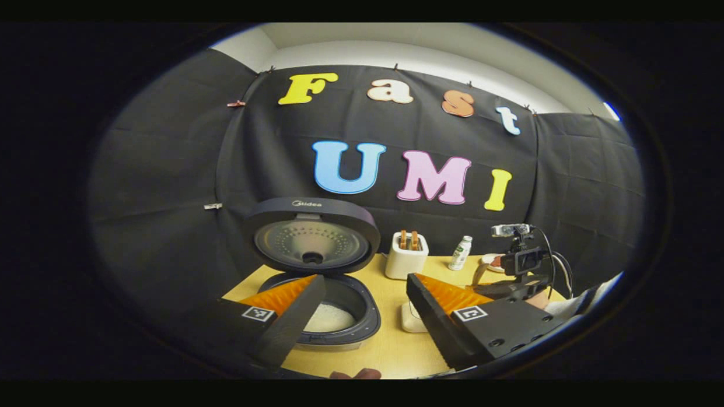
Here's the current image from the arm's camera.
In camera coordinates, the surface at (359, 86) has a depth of 72.1 centimeters.
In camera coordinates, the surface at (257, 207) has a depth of 24.0 centimeters.
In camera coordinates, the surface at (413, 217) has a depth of 88.0 centimeters.
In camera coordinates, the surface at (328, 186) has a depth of 83.6 centimeters.
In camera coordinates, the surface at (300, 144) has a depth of 78.4 centimeters.
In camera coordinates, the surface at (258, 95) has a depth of 69.4 centimeters.
